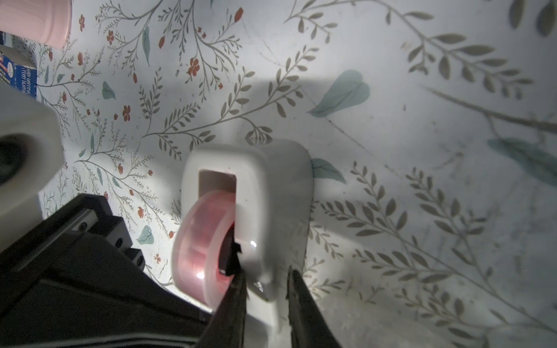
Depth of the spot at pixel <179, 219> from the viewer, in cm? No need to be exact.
18 cm.
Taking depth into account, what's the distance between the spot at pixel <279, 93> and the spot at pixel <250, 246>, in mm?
Close to 87 mm.
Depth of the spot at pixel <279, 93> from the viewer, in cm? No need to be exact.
Roughly 12 cm.
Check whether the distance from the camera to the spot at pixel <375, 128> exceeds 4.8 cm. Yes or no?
yes
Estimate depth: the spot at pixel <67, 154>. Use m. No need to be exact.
Its depth is about 0.30 m.
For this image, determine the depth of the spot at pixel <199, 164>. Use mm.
It's about 87 mm away.
